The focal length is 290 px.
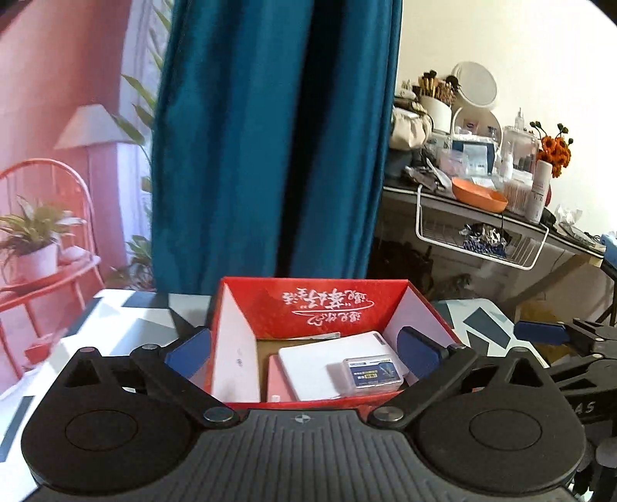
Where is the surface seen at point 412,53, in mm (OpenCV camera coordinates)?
(407, -775, 819)

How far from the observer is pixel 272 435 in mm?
53

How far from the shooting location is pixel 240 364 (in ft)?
1.10

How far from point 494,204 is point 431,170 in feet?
0.77

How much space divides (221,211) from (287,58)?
279 mm

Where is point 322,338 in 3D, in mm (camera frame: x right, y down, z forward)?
(32, 131, 476)

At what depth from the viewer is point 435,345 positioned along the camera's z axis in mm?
102

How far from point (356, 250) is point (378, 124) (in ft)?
0.92

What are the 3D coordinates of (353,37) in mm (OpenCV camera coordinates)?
(85, -381, 379)

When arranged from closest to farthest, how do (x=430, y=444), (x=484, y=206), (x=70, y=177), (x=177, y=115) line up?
(x=430, y=444), (x=177, y=115), (x=484, y=206), (x=70, y=177)

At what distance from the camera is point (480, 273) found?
111.5 cm

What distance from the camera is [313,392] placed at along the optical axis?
351 mm

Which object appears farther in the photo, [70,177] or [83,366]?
[70,177]

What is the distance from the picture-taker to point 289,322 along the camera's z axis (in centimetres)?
45.4

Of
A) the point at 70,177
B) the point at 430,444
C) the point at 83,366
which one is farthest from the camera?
the point at 70,177

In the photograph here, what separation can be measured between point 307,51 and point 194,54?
17.6cm

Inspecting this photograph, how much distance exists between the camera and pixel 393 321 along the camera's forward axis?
0.48 metres

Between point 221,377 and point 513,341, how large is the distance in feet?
2.02

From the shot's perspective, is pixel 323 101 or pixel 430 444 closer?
pixel 430 444

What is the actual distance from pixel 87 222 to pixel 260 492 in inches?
36.51

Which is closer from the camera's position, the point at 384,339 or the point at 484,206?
the point at 384,339

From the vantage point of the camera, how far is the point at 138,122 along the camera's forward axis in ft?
2.44

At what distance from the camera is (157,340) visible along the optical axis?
1.454ft
